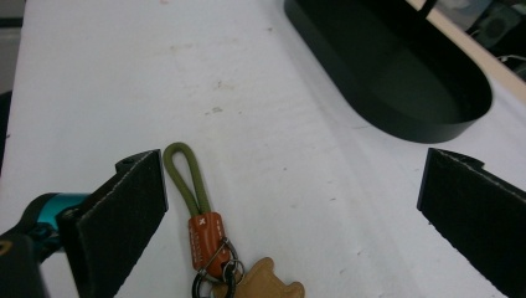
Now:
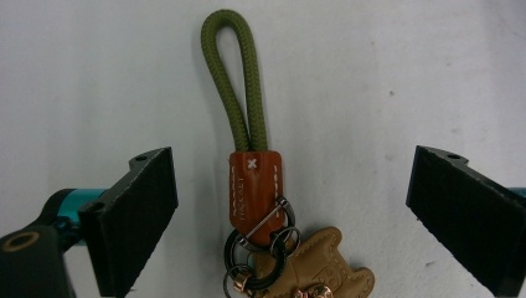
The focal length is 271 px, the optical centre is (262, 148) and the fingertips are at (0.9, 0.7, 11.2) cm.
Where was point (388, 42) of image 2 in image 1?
[275, 143]
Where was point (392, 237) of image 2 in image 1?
[311, 258]
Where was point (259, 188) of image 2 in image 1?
[209, 237]
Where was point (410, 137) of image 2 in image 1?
[303, 191]
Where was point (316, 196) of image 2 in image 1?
[251, 240]
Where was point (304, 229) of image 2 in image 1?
[247, 264]
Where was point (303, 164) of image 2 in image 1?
[237, 221]
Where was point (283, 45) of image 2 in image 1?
[213, 155]
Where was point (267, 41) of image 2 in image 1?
[203, 155]
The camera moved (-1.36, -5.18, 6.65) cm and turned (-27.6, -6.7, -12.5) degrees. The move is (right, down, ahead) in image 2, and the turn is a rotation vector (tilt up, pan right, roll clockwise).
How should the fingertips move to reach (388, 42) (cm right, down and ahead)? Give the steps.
Same point in image 1: (275, 143)
Lens distortion: small
Without the rotation = (275, 143) rotated by (27.6, 6.7, 12.5) degrees = (328, 7)
Disparity in x = 328 - 388 = -60 px
Pixels from centre = 328 - 262 = 66 px
Depth = (focal length · move right - pixels from centre · move ahead) / disparity = (271 · (-1.36) - 66 · 6.65) / (-60) = (-368.56 - 438.9) / (-60) = -807.46 / (-60) = 13.5 cm
Right of the camera = (x - centre x) · depth / focal length = (388 - 262) · 13.5 / 271 = 6.3 cm
Down from the camera = (y - centre y) · depth / focal length = (42 - 148) · 13.5 / 271 = -5.3 cm
From the fingertips = (right, down, depth) - fingertips = (6.3, -5.3, 13.5) - (0.9, 0.7, 11.2) = (5.4, -6.0, 2.3) cm
Between the fingers? no
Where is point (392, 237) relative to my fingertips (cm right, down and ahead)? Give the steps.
Same point in image 1: (311, 258)
Lens distortion: small
Without the rotation = (311, 258) rotated by (27.6, 6.7, 12.5) degrees = (330, 134)
Disparity in y = 134 - 237 = -103 px
Pixels from centre = 134 - 148 = -14 px
Depth = (focal length · move down - pixels from centre · move ahead) / disparity = (271 · (-5.18) - (-14) · 6.65) / (-103) = (-1403.78 - (-93.1)) / (-103) = -1310.68 / (-103) = 12.7 cm
Right of the camera = (x - centre x) · depth / focal length = (392 - 262) · 12.7 / 271 = 6.1 cm
Down from the camera = (y - centre y) · depth / focal length = (237 - 148) · 12.7 / 271 = 4.2 cm
From the fingertips = (right, down, depth) - fingertips = (6.1, 4.2, 12.7) - (0.9, 0.7, 11.2) = (5.2, 3.5, 1.5) cm
Between the fingers? no
